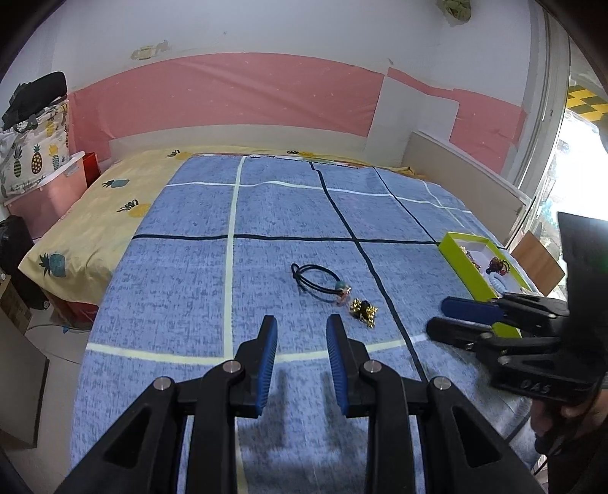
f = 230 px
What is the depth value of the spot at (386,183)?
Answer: 0.497 metres
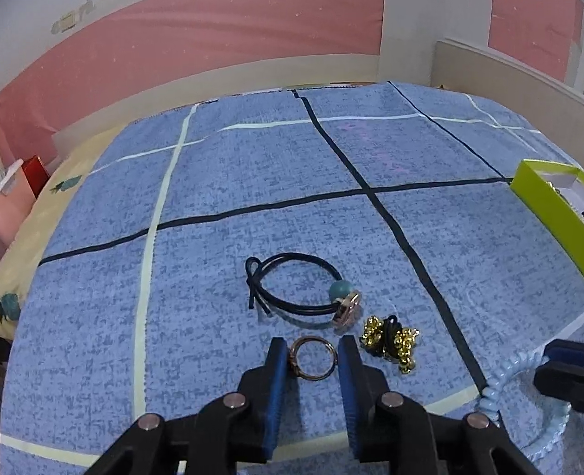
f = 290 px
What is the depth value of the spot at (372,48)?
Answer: 1.117 metres
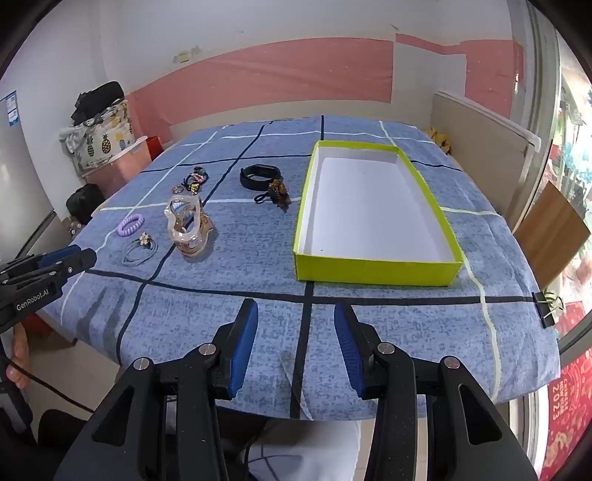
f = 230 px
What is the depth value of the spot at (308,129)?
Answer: 0.522 metres
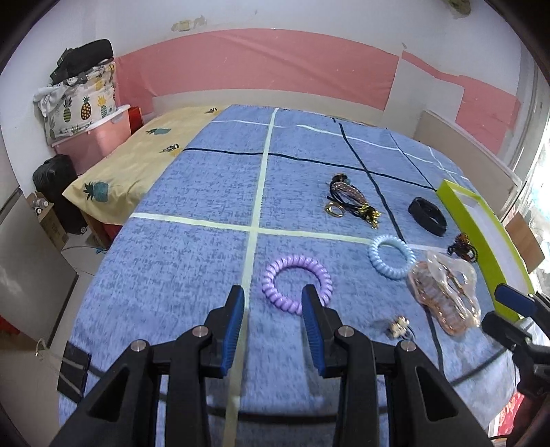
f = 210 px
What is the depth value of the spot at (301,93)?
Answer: 1.160 metres
